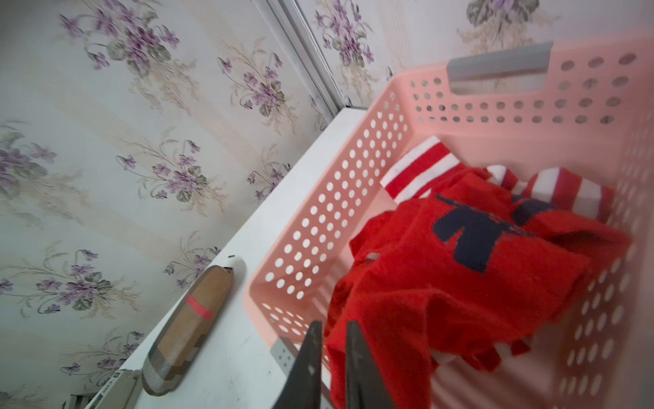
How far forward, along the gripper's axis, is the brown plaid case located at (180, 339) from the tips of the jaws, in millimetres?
Roughly 129 millimetres ahead of the tips.

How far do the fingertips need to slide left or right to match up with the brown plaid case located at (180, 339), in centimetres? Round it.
Roughly 20 centimetres to the left.

